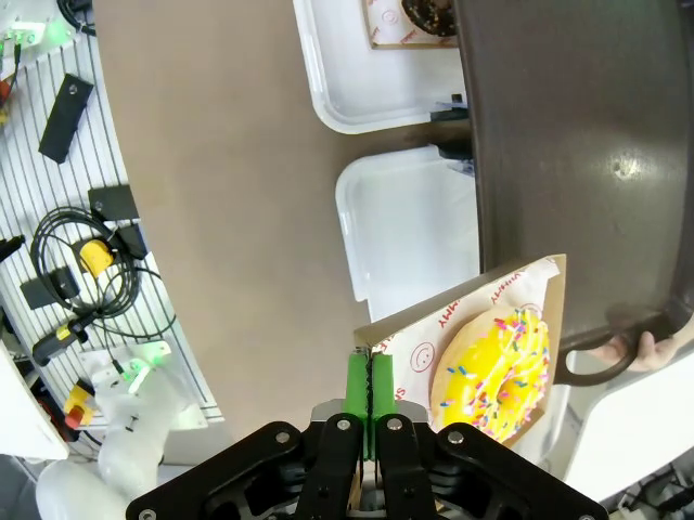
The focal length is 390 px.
* **viewer distance to the cardboard tray at x=434, y=326 (mm):** 170
* **which nearer the surface at x=387, y=153 or the yellow sprinkle donut at x=493, y=369:** yellow sprinkle donut at x=493, y=369
* **estimated depth of the surface at x=98, y=381 (mm):** 696
* **closest to lens, the surface at x=310, y=325 or the surface at x=678, y=324:** surface at x=678, y=324
* **range to the surface at x=345, y=187 (mm):** 444
* **the surface at x=77, y=35 depth from viewpoint (mm):** 452
* **the surface at x=426, y=186 observed depth (mm):** 468
